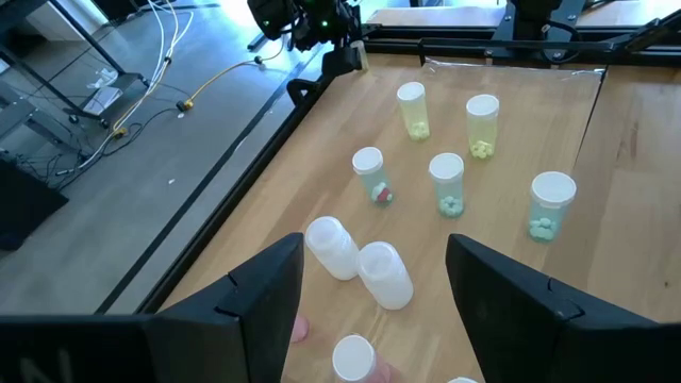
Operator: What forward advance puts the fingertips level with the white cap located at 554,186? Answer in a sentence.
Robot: The forward offset of the white cap located at 554,186 from the gripper's fingertips along the approach axis is 125 mm.
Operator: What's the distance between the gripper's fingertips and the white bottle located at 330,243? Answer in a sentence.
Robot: Measured at the fingertips, my distance to the white bottle located at 330,243 is 160 mm.
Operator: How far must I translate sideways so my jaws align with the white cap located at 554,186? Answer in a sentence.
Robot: Seen from the wrist camera, the white cap located at 554,186 is offset from the fingertips by 133 mm right.
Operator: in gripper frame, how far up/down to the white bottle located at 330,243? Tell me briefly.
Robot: Move 71 mm down.
